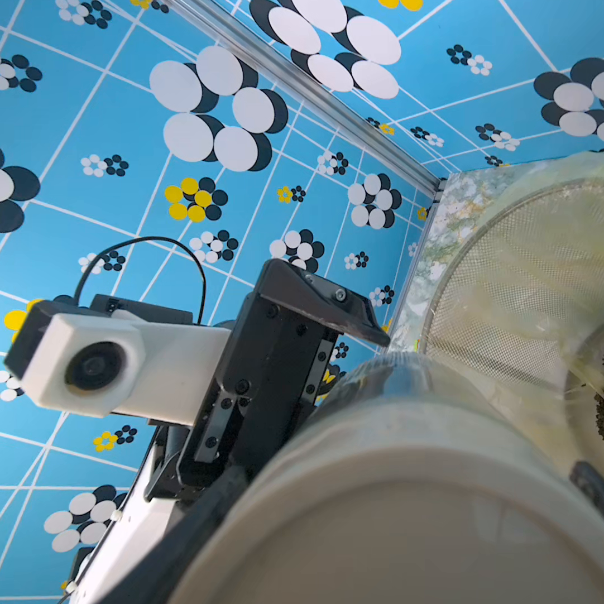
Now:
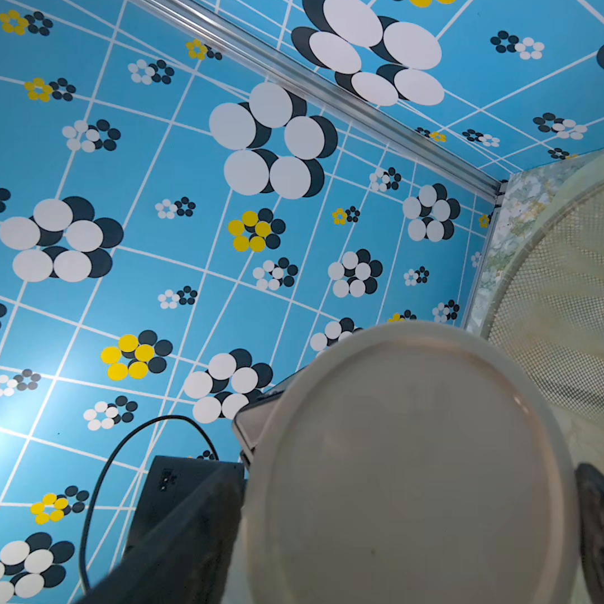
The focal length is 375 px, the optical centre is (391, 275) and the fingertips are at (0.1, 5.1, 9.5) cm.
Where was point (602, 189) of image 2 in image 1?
[535, 199]
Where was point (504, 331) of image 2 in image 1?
[448, 310]
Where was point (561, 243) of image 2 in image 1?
[499, 239]
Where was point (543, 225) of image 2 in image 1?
[486, 223]
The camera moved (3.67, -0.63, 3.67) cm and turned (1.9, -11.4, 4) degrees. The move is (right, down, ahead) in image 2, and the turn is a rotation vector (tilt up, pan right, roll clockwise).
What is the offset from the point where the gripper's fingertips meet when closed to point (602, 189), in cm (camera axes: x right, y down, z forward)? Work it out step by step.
In image 1: (535, 199)
Lens distortion: small
Corrected for the turn = (535, 199) rotated by (-1.9, 11.4, -4) degrees = (621, 191)
Disparity in x = 621 - 602 = 19 px
Pixels from centre = 621 - 391 = 230 px
Depth = (focal length × move right - pixels from centre × move ahead) / disparity = (375 × 3.67 - 230 × 3.67) / 19 = (1376.25 - 844.1) / 19 = 532.15 / 19 = 28.0 cm
Right of the camera ≈ 15.7 cm
Down from the camera ≈ -6.0 cm
From the fingertips = (right, down, depth) - fingertips = (15.7, -6.0, 28.0) - (0.1, 5.1, 9.5) = (15.6, -11.1, 18.5) cm
Is that point where the fingertips would close? no
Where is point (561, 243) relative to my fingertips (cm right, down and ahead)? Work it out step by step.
In image 1: (499, 239)
Lens distortion: small
Corrected for the turn = (499, 239) rotated by (-1.9, 11.4, -4) degrees = (583, 238)
Disparity in x = 583 - 561 = 22 px
Pixels from centre = 583 - 391 = 192 px
Depth = (focal length × move right - pixels from centre × move ahead) / disparity = (375 × 3.67 - 192 × 3.67) / 22 = (1376.25 - 704.64) / 22 = 671.61 / 22 = 30.5 cm
Right of the camera ≈ 13.8 cm
Down from the camera ≈ -2.4 cm
From the fingertips = (right, down, depth) - fingertips = (13.8, -2.4, 30.5) - (0.1, 5.1, 9.5) = (13.7, -7.5, 21.0) cm
Is that point where the fingertips would close? no
